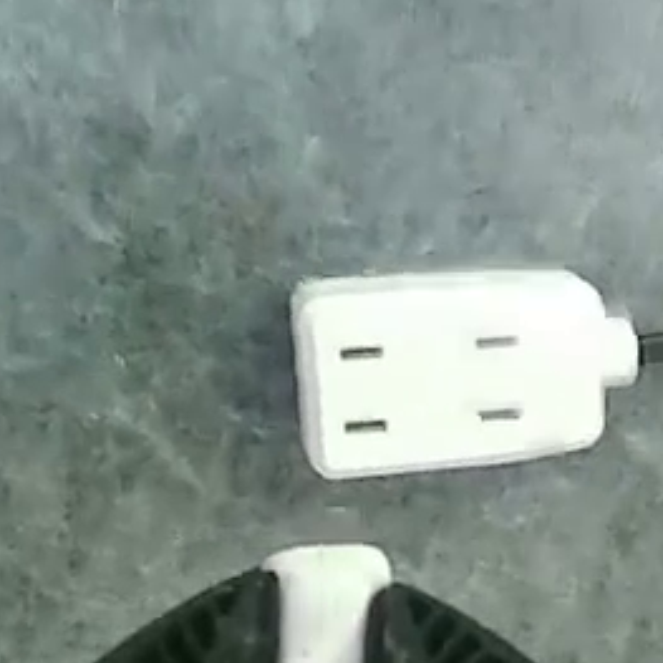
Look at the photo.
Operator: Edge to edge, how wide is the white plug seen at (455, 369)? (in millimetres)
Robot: Roughly 30 millimetres.
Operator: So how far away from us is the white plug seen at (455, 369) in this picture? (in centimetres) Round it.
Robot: 18 centimetres from the camera.
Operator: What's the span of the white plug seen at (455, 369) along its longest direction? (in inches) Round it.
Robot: Maybe 2 inches.
